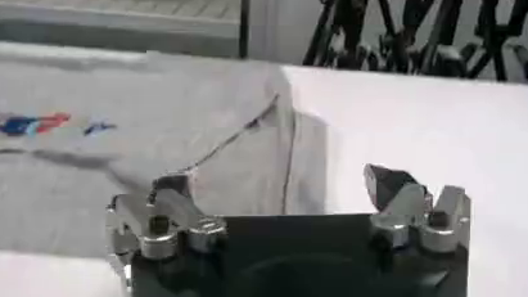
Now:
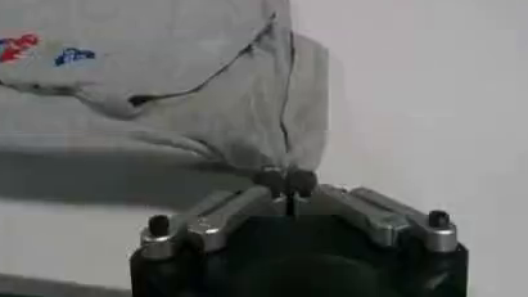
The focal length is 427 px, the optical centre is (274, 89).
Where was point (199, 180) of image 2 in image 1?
out of view
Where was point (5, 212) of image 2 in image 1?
out of view
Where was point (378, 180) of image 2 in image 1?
out of view
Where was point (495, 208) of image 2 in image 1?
out of view
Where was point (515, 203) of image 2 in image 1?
out of view
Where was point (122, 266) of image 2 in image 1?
out of view
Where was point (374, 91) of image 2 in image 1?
out of view
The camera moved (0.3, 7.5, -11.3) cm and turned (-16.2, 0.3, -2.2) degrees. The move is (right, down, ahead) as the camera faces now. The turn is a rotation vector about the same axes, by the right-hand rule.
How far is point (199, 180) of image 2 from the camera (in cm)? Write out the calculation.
In image 1: out of view, so can't triangulate
Depth by eye ≈ 28.8 cm
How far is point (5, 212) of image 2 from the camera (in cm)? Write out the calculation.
In image 1: out of view, so can't triangulate
Depth by eye ≈ 25.4 cm
